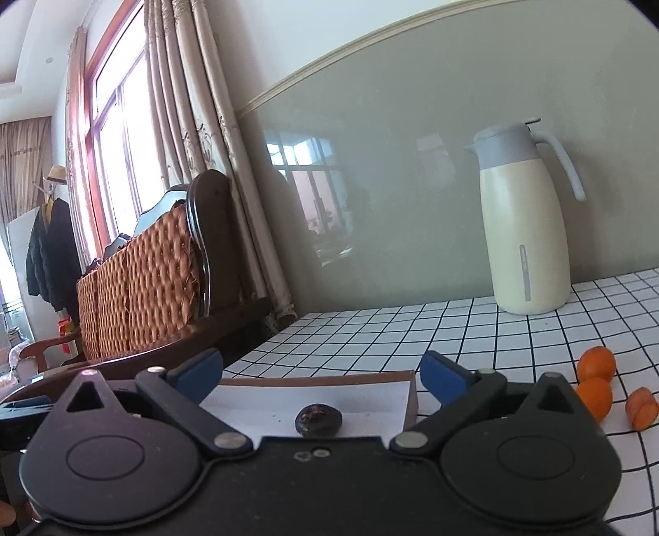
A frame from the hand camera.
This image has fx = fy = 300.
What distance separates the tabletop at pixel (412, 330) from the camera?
46.8 cm
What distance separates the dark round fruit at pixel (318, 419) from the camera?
26.6 cm
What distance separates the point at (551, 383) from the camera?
6.9 cm
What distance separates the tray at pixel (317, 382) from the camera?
30.4 cm
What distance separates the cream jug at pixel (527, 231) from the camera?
34.6 cm
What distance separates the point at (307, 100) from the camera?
61.8 cm
